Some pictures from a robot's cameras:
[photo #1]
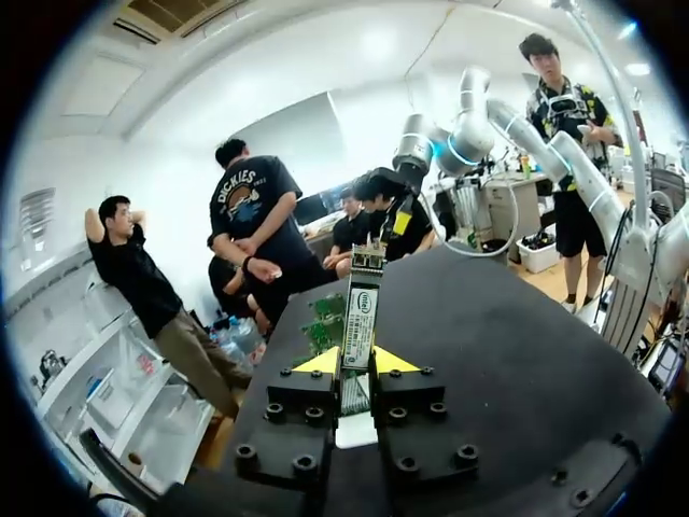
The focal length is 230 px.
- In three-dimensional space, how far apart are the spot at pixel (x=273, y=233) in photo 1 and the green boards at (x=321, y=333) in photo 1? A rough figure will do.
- 766 mm
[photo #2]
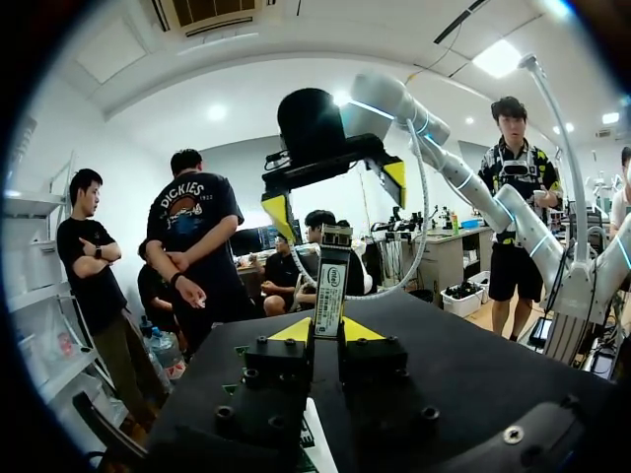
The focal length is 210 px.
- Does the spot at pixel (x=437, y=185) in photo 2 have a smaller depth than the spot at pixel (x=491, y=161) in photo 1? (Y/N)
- N
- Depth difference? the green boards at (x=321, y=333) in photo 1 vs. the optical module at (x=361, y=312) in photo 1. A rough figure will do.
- 199 mm
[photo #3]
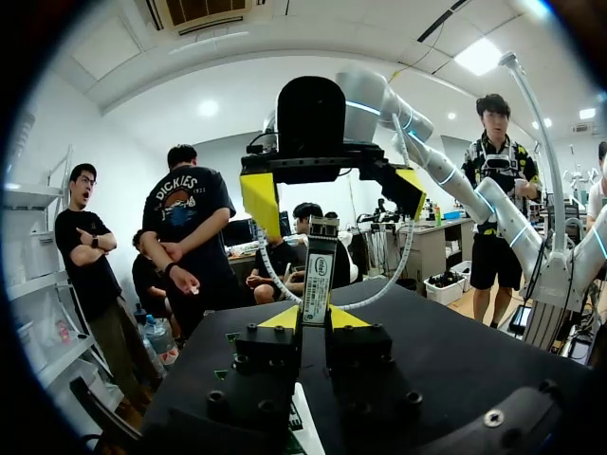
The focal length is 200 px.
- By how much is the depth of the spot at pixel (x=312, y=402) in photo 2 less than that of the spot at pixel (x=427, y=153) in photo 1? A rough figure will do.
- 230 mm
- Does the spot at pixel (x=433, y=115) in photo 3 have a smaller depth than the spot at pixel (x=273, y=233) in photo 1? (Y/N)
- N
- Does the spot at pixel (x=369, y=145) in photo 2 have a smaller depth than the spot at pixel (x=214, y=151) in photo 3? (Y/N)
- Y
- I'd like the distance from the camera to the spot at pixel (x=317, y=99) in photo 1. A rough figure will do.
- 2574 mm
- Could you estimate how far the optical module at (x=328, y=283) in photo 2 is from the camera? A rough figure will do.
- 101 mm
